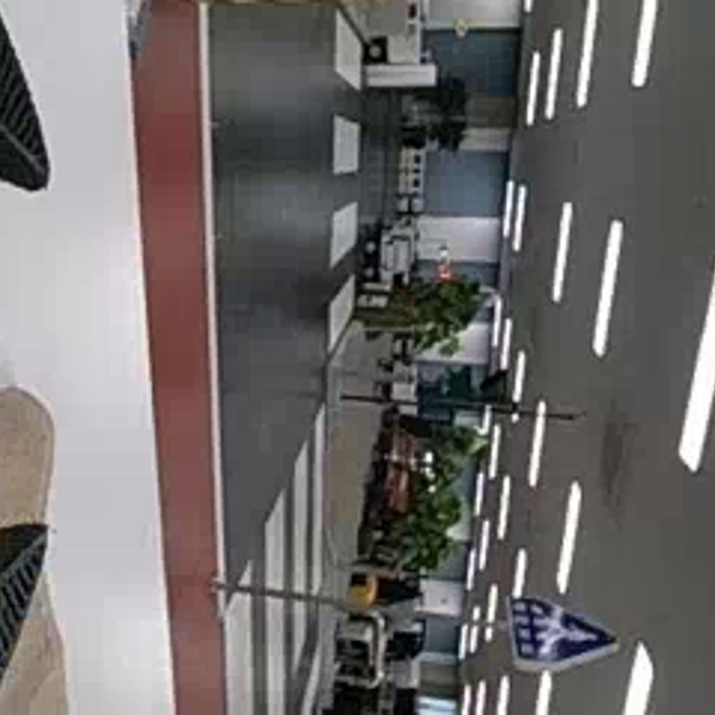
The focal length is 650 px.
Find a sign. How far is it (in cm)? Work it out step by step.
Position in the image: (564, 642)
Opposite edges: (513, 634), (609, 634)
Size in pixels = 609 - 513 = 96 px
True size: about 47.1 cm
Distance = focal length * true size / size in pixels = 650 * 47.1 / 96 = 318.9 cm
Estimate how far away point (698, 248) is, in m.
4.119
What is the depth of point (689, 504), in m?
3.964
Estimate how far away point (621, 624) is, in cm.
497.8
